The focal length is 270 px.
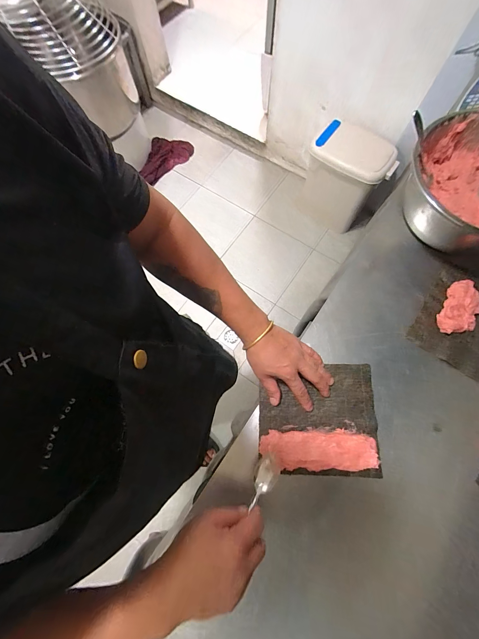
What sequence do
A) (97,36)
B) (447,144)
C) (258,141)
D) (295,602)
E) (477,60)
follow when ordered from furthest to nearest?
(258,141) > (97,36) > (477,60) > (447,144) > (295,602)

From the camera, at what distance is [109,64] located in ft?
4.00

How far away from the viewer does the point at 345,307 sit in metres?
0.53

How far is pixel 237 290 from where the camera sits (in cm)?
42.7

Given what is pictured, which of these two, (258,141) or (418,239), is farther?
(258,141)

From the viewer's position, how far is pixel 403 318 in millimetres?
519

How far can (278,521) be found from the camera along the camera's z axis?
0.43 m

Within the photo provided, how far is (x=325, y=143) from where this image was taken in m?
1.17

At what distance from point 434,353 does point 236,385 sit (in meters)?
0.89

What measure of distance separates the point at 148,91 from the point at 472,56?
1.74 meters

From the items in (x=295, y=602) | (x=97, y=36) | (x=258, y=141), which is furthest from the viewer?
(x=258, y=141)

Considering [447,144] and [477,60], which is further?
[477,60]

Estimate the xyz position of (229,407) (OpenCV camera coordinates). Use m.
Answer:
(-0.044, 0.399, 1.227)

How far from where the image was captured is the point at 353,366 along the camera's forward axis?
496 mm

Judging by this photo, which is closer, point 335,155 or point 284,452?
point 284,452

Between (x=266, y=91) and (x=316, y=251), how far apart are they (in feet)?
3.10

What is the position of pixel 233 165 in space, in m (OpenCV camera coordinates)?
(-0.040, -0.967, 1.695)

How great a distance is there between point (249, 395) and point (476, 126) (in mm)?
1106

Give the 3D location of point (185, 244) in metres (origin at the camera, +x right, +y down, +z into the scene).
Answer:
(-0.074, -0.102, 0.370)

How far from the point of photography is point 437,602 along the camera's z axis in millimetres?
378

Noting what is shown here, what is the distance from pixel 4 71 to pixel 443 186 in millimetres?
693

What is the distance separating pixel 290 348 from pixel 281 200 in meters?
1.38

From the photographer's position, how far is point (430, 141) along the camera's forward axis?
535 mm
